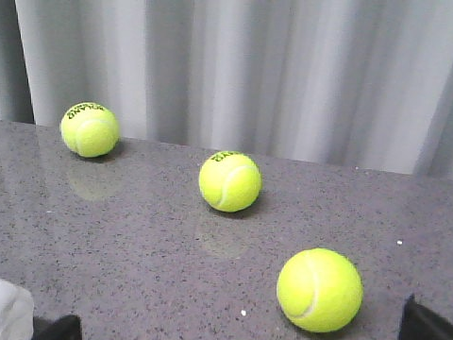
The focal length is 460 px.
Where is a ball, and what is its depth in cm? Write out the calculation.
Location: (318, 288)
Edges: (276, 290), (362, 290)
Size in the image = 362 − 276 = 86 px
True size ≈ 6.7 cm
Depth = focal length × true size ÷ size in the image = 460 × 6.7 ÷ 86 = 35.8 cm
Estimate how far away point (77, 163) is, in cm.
57.8
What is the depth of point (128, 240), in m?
0.46
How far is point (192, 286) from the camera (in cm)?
41.4
